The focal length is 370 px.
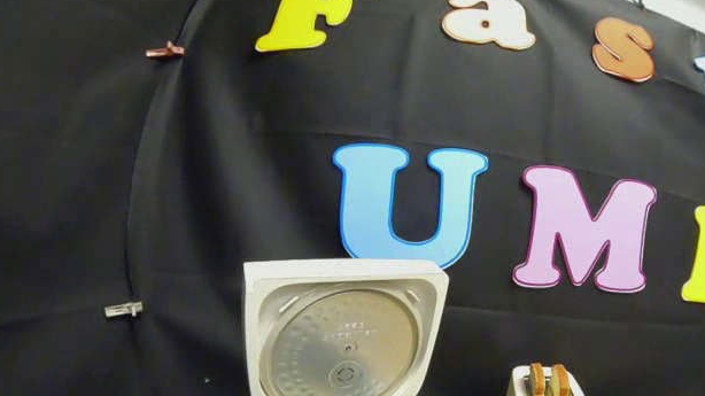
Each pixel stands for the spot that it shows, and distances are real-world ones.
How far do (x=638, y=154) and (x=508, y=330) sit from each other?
1.942ft

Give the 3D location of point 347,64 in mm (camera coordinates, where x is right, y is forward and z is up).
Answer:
(-23, 831, 365)

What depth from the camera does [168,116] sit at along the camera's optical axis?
0.863 m

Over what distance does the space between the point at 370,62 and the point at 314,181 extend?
348 mm

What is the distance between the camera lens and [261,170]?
2.710 ft

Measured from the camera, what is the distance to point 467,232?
0.743 metres

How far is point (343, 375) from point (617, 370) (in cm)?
73.3

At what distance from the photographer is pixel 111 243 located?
73.6cm

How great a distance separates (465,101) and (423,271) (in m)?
0.546

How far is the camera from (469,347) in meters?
0.707

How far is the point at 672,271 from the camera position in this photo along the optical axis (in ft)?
2.091

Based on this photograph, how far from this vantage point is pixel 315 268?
1.176 ft

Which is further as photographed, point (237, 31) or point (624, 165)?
point (237, 31)

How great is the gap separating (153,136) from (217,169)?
22.6 centimetres

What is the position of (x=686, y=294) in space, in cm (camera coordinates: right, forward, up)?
(84.7, 62.0, -22.7)

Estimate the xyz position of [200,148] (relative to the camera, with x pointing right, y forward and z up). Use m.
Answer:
(-0.374, 0.851, 0.152)

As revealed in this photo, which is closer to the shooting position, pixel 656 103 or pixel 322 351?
pixel 322 351

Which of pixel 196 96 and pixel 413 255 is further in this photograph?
pixel 196 96

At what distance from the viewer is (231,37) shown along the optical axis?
88.8 centimetres

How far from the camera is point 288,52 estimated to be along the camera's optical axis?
858mm

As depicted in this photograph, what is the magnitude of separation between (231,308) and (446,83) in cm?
76.7
